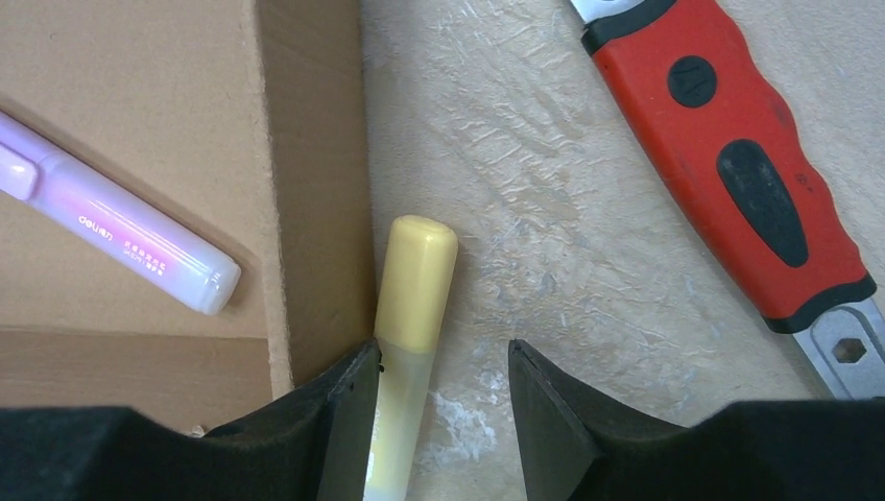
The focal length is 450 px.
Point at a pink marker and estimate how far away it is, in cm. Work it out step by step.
Location: (47, 177)
Edge pixels: (91, 243), (124, 190)
Apparent size = sqrt((124 - 91)^2 + (243 - 190)^2) = 62 px
Physical size ≈ 2.2 cm
Distance = focal length * physical size / apparent size = 450 * 2.2 / 62 = 16.0 cm
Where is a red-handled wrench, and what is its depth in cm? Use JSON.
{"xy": [708, 115], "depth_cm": 12.4}
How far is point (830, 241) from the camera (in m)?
0.126
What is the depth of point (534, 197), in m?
0.150
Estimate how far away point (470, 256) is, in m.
0.158
